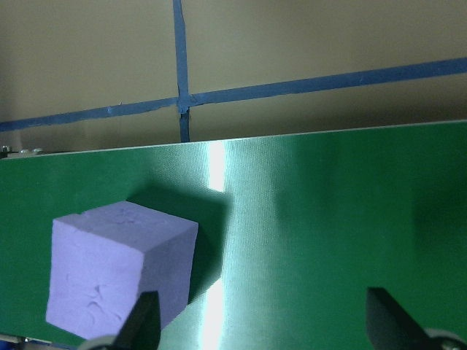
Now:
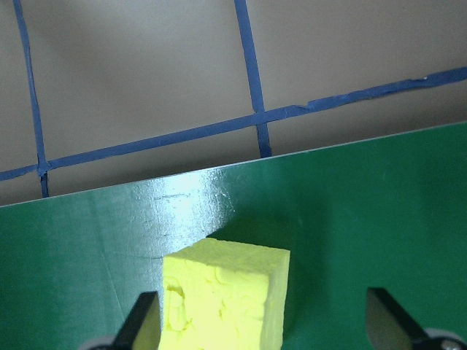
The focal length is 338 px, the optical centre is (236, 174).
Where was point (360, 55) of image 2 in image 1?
out of view
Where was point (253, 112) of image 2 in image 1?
out of view
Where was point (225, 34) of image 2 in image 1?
out of view
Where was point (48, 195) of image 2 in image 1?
[190, 137]
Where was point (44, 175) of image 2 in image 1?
[187, 112]
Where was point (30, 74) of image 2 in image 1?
out of view
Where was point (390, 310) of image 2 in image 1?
on the gripper
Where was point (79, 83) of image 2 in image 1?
out of view
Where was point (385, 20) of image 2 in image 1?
out of view
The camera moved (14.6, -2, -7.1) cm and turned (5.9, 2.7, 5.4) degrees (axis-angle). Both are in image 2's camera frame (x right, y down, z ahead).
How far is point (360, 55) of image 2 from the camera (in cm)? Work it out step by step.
Same point in image 1: out of view, so can't triangulate
Estimated depth ≈ 26.8 cm
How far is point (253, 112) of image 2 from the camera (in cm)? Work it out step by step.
Same point in image 1: out of view, so can't triangulate
Estimated depth ≈ 29.4 cm
